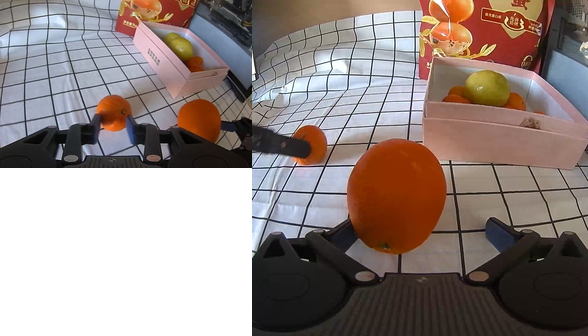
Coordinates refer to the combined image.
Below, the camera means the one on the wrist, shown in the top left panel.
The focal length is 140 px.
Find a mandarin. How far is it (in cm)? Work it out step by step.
Position in the image: (114, 115)
Edges: (105, 129), (120, 96)
Span in pixels = sqrt((120 - 105)^2 + (129 - 96)^2) = 36 px
True span: about 4.1 cm
Distance = focal length * true span / span in pixels = 140 * 4.1 / 36 = 15.9 cm
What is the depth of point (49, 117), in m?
0.184
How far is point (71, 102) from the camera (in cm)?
20.9
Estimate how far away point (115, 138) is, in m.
0.182
